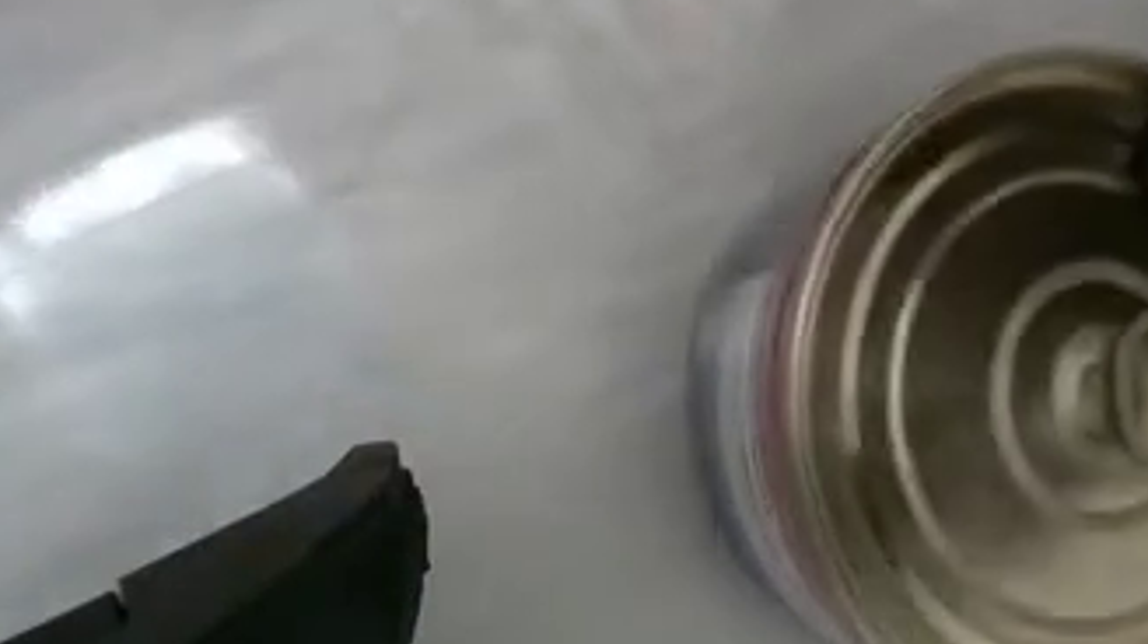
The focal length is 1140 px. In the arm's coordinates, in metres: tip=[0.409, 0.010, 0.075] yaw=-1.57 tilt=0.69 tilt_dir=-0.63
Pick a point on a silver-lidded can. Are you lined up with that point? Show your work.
Silver-lidded can: pixel (1002, 369)
Going straight down, the gripper lands at: (613, 507)
Gap right in the image ≈ 0.035 m
Gap up in the image ≈ 0.016 m
Image right, in the arm's axes = (cos(yaw), sin(yaw)) = (cos(-1.57), sin(-1.57)) = (0.001, -1.000)
Image up, in the arm's axes = (-sin(yaw), cos(yaw)) = (1.000, 0.001)
Move = gap right * image right + gap up * image up = 0.035 * (0.001, -1.000) + 0.016 * (1.000, 0.001) = (0.016, -0.035) m
Target = tip + move = (0.409, 0.010) + (0.016, -0.035) = (0.425, -0.025) m
Length of the move = sqrt(0.016^2 + (-0.035)^2) = 0.038 m
Lined up (within 0.02 m)? 0.038 >= 0.02, so no
